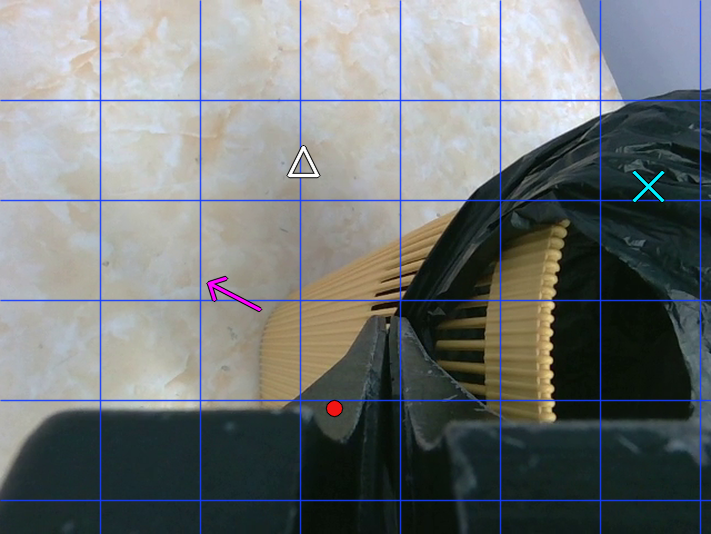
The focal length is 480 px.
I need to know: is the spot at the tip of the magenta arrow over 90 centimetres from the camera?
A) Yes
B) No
B
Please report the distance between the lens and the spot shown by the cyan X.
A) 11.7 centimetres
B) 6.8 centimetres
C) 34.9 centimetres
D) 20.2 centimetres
A
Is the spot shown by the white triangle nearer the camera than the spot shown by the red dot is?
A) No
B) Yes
A
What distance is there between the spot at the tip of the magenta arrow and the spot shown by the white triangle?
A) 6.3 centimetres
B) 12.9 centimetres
B
